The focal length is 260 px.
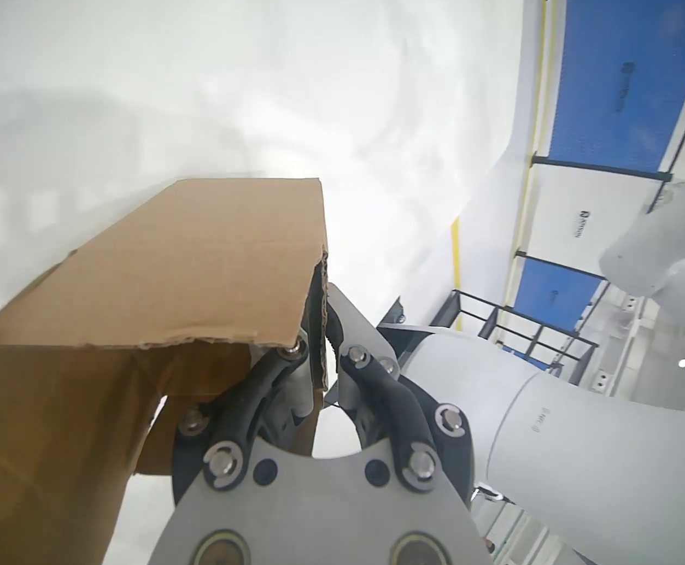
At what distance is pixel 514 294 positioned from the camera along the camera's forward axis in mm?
4408

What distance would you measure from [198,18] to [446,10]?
0.895 ft

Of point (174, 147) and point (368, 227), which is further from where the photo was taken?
point (368, 227)

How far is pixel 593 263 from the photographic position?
3.212m

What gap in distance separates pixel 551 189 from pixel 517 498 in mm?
3685

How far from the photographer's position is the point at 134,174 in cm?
12.5

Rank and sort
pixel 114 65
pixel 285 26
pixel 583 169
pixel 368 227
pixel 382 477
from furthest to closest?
pixel 583 169 > pixel 368 227 > pixel 285 26 > pixel 114 65 > pixel 382 477

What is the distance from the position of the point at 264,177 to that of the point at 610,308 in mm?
4839

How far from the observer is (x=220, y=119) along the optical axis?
0.148 m

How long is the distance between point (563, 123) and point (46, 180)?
139.33 inches

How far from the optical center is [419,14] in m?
0.238

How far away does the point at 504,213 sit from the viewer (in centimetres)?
274.6

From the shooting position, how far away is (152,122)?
4.88 inches

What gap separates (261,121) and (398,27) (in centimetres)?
16.8

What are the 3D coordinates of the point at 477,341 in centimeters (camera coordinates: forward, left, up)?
(51.4, -26.1, -11.4)

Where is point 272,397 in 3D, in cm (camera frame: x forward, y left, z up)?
(7.9, 2.2, -3.6)

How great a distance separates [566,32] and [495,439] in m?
3.103

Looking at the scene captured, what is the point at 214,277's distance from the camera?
7.0cm

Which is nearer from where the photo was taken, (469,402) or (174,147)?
(174,147)

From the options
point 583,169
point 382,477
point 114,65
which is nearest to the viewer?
point 382,477

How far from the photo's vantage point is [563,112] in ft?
7.812

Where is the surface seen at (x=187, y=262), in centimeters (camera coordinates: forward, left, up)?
(7.5, 4.7, 0.6)

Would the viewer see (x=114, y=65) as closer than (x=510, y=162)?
Yes
